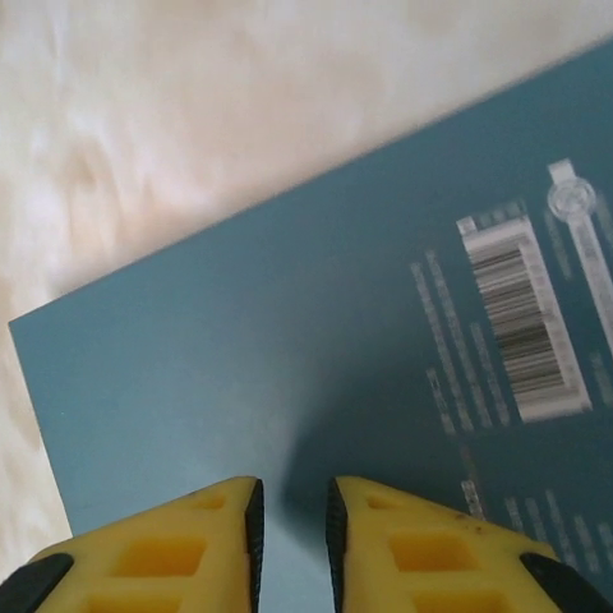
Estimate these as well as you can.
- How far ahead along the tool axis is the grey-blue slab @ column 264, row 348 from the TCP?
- 1.0 in
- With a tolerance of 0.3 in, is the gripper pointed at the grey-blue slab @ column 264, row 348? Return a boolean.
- false
